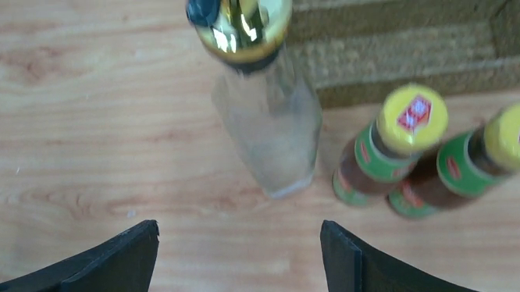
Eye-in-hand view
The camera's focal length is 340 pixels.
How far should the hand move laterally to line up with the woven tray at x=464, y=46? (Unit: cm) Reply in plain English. The horizontal offset in the image from the tool tip to the woven tray at x=464, y=46 is 23.7 centimeters right.
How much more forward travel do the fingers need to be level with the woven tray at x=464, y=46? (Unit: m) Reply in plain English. Depth-wise, along the approach, the woven tray at x=464, y=46 lies in front of the fingers by 0.268 meters.
